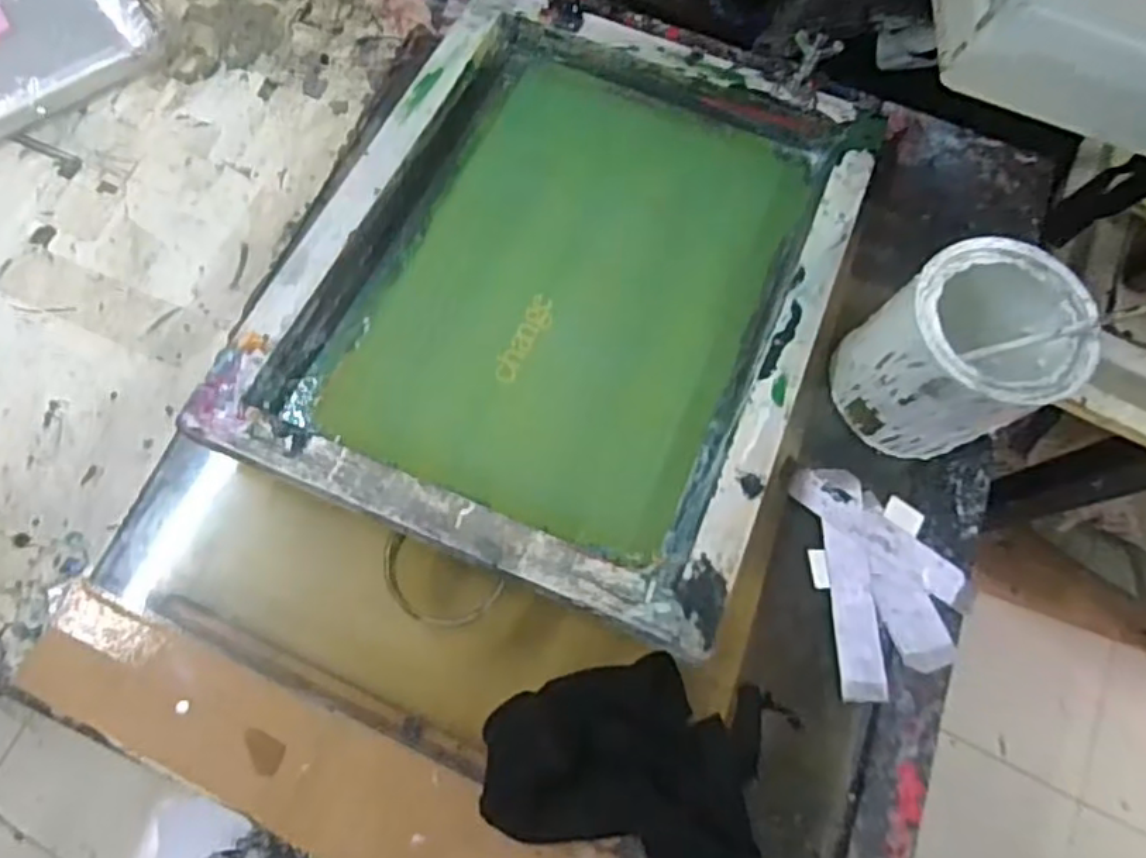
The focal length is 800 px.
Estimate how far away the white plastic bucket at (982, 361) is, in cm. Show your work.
Edge pixels: (833, 406), (1086, 288)
Actual size ≈ 19.4 cm
Size in the image = √((1086 - 833)² + (406 - 288)²) = 279 px
Distance = focal length × actual size / size in the image = 800 × 19.4 / 279 = 55.6 cm
